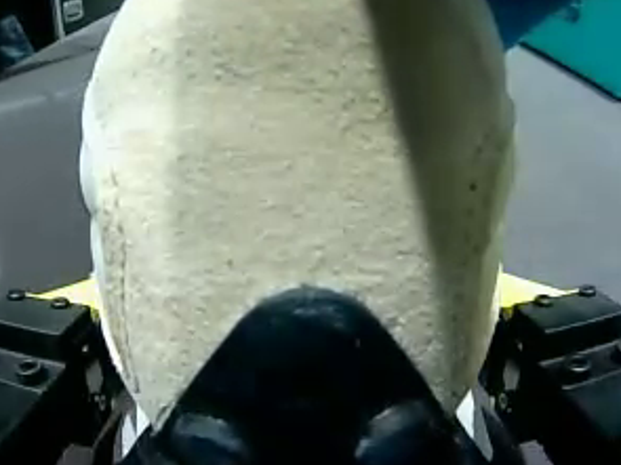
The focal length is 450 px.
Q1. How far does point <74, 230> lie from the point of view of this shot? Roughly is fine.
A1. It's about 18cm away.

